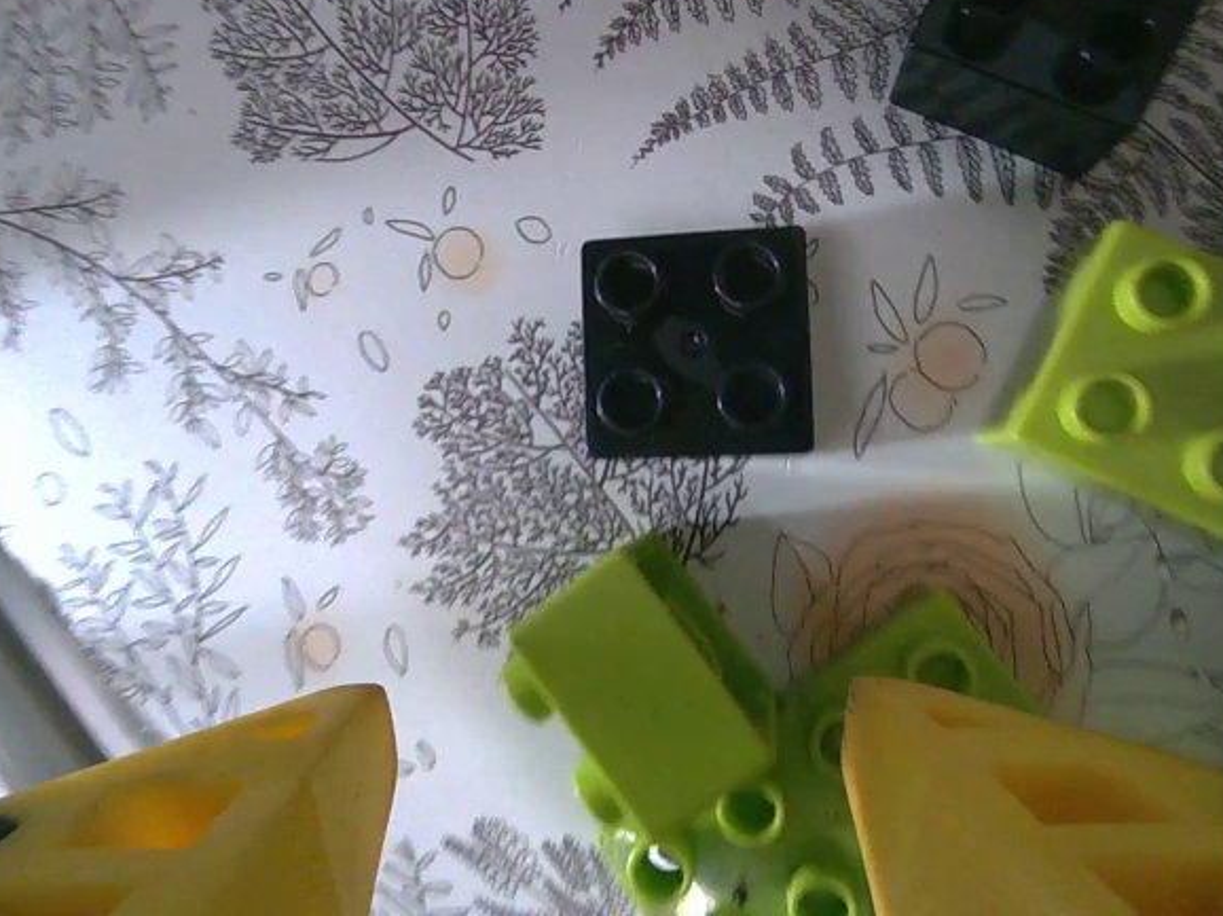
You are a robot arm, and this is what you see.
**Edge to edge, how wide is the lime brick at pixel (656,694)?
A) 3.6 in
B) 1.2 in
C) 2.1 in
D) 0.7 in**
B

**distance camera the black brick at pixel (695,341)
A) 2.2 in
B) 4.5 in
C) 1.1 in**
B

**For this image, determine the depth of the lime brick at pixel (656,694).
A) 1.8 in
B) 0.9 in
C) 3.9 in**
C

